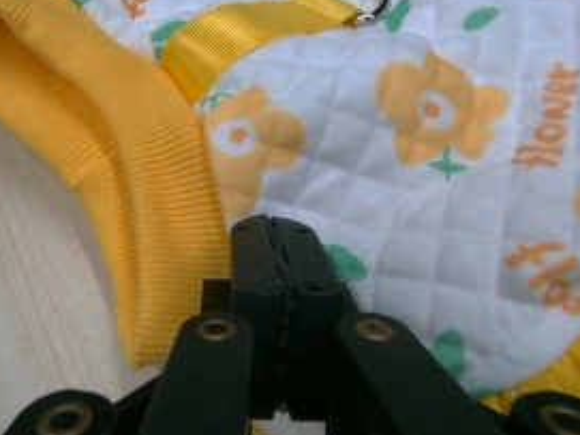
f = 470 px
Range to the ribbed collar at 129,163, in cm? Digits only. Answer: 9
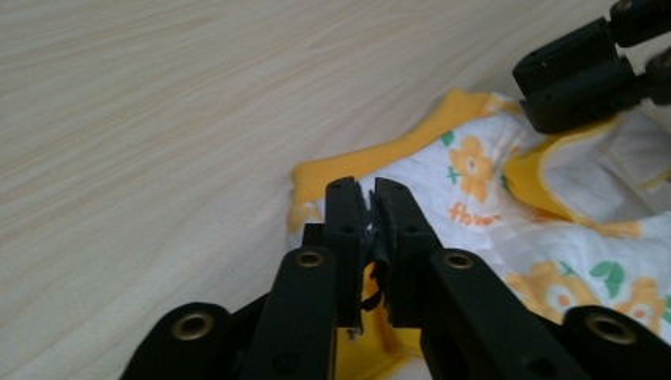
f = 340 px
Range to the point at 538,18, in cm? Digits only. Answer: 27
